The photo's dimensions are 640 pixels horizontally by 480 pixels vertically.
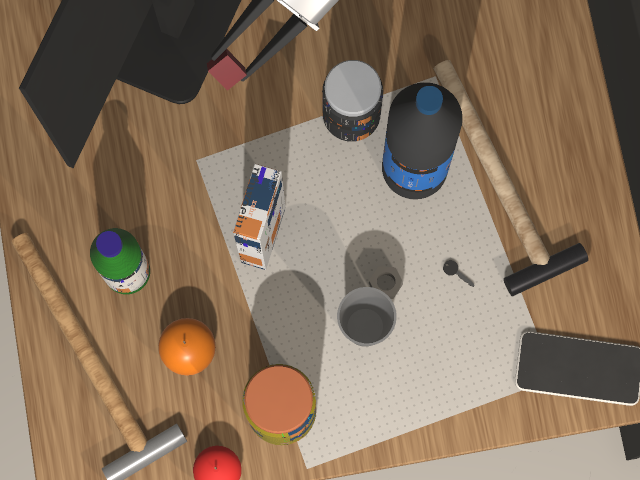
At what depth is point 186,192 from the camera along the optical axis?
2120 millimetres

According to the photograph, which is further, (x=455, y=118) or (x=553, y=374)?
(x=553, y=374)

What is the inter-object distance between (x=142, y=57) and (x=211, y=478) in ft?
1.88

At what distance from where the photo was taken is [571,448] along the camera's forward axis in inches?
117.30

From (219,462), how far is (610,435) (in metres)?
1.20

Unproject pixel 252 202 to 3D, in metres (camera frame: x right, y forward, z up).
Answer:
(-0.081, 1.917, 0.045)

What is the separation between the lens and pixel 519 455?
297.7 cm

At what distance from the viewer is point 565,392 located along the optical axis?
205.4 cm

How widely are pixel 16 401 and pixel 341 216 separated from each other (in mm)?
1123

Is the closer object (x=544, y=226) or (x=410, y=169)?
(x=410, y=169)

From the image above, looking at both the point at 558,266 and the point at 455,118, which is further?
the point at 558,266

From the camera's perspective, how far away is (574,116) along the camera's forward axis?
2.14 m

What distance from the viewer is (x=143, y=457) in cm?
202.2

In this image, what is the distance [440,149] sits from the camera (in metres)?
1.89

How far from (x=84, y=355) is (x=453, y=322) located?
0.48 metres

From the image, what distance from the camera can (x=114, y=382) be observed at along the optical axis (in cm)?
206.8

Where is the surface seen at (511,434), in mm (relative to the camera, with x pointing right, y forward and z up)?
(245, 2052, -249)

